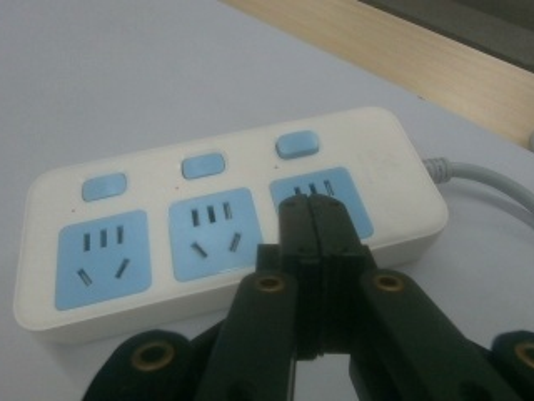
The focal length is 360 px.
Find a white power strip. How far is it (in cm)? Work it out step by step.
Pixel: (147, 224)
Opposite edges: (18, 266), (428, 180)
Size in pixels = √((428 − 18)² + (266 − 180)²) = 419 px
Physical size ≈ 16.6 cm
Distance = focal length × physical size / size in pixels = 360 × 16.6 / 419 = 14.3 cm
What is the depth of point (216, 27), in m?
0.262
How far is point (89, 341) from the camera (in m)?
0.149
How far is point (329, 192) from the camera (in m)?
0.150
